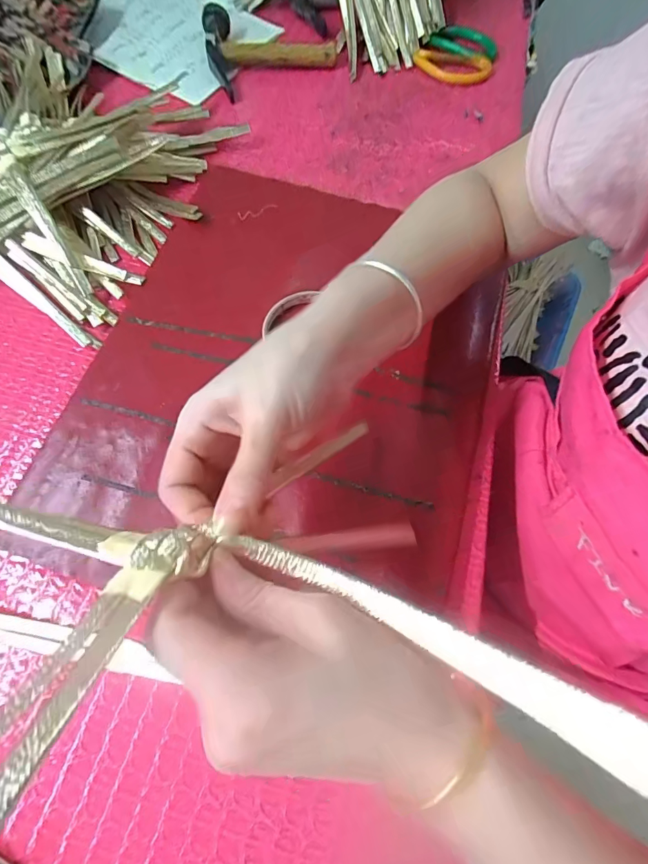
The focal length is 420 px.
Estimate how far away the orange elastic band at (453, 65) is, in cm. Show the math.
Endpoints: (414, 62), (492, 72)
Actual size: about 9.6 cm
Size in pixels = sqrt((492 - 414)^2 + (72 - 62)^2) = 79 px
Distance = focal length * actual size / size in pixels = 420 * 9.6 / 79 = 51.0 cm
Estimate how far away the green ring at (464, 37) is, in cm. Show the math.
Endpoints: (431, 35), (498, 53)
Actual size: about 8.6 cm
Size in pixels = sqrt((498 - 431)^2 + (53 - 35)^2) = 69 px
Distance = focal length * actual size / size in pixels = 420 * 8.6 / 69 = 52.3 cm
